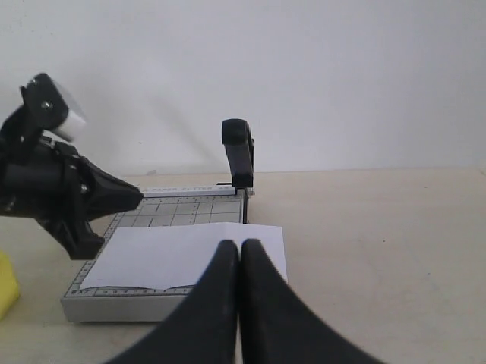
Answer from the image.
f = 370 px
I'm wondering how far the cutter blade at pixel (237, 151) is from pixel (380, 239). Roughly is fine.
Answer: 30 cm
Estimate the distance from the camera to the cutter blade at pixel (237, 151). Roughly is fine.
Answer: 28 cm
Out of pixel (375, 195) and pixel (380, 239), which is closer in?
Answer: pixel (380, 239)
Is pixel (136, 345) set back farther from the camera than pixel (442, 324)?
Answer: no
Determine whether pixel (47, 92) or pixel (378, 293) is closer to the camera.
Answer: pixel (47, 92)
